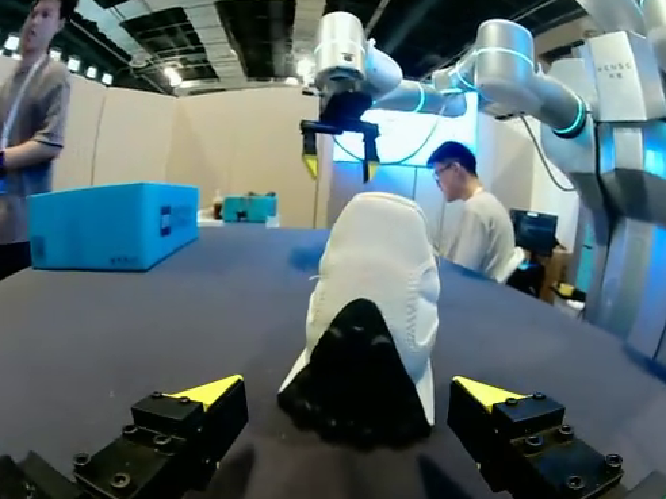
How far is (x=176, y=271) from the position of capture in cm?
40.5

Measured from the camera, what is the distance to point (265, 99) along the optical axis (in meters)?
2.255

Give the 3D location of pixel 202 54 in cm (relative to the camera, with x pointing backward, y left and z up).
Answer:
(-431.2, 264.6, 394.3)

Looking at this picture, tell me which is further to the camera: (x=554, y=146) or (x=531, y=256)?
(x=531, y=256)

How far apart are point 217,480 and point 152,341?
0.152m

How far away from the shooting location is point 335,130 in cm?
45.9

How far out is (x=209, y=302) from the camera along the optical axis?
30.0cm

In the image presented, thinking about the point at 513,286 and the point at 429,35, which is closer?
the point at 513,286

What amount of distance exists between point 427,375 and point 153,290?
1.100ft

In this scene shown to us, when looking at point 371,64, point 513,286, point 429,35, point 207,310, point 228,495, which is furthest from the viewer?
point 429,35

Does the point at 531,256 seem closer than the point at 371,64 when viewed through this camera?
No

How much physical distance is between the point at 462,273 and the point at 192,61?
649.3cm

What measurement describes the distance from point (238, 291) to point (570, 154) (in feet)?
2.509

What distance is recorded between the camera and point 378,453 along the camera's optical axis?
117 millimetres

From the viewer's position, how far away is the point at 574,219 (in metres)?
1.990

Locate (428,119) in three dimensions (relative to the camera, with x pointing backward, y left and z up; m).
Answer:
(-1.811, -0.660, 0.938)

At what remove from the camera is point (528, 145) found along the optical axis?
2462 millimetres

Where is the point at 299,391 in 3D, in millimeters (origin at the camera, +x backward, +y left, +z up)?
(-141, 19, -76)

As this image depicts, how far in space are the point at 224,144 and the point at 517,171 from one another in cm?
288.9

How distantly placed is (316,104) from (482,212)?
5.967ft

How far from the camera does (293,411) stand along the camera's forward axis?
0.143 metres

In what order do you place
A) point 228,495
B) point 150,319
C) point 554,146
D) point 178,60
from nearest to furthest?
point 228,495 < point 150,319 < point 554,146 < point 178,60

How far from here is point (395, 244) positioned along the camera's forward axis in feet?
0.390
